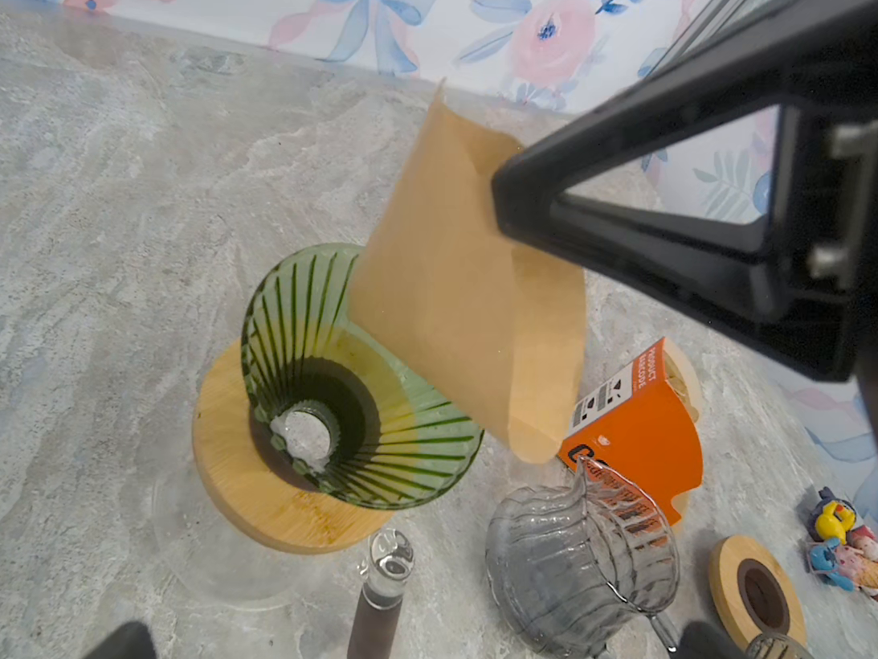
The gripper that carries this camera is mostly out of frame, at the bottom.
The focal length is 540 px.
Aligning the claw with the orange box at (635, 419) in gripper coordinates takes 167 millimeters right and 149 millimeters down.
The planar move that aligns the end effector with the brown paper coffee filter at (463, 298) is 13 millimeters right and 29 millimeters up.
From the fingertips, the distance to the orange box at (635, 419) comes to 359 millimeters.
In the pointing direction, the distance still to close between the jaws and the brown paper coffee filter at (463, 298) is 79 millimeters.
